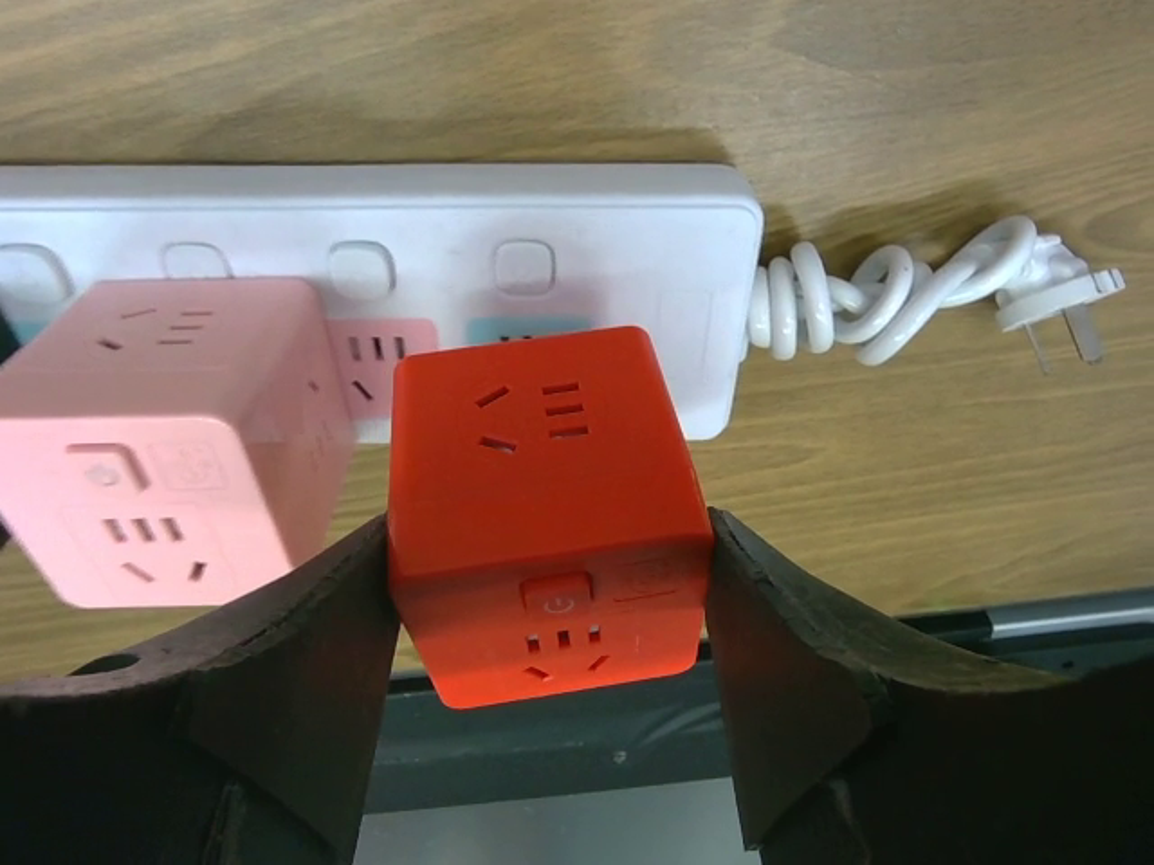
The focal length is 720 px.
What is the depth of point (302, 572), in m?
0.112
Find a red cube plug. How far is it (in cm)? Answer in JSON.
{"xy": [550, 536], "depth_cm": 12.6}
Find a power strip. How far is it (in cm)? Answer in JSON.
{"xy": [422, 256], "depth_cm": 18.4}
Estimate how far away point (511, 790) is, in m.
0.429
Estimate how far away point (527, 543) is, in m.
0.125
